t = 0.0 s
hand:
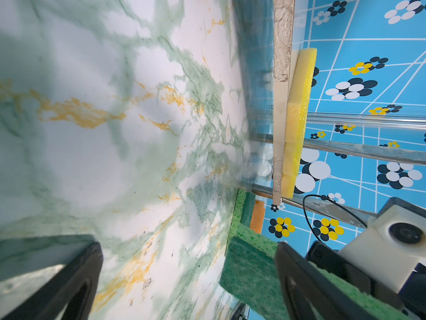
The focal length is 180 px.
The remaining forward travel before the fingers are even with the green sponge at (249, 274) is 2.9 cm.
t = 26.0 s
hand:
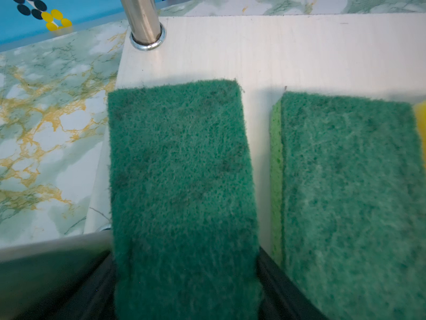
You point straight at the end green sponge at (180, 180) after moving 0.2 cm left and 3.6 cm up.
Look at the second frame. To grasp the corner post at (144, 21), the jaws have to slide left.
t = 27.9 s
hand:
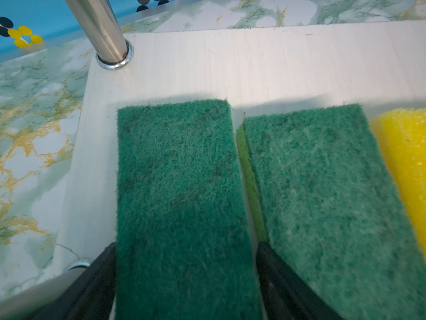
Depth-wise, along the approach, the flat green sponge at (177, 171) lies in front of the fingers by 2.2 cm.
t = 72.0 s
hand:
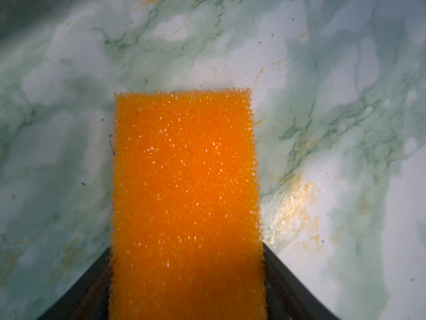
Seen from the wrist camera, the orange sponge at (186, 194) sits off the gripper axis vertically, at 3.4 cm up.
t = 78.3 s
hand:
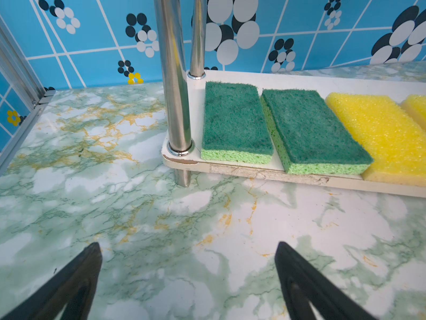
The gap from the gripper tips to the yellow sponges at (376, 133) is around 22.0 cm.
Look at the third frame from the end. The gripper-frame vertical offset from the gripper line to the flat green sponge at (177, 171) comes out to 3.3 cm up.
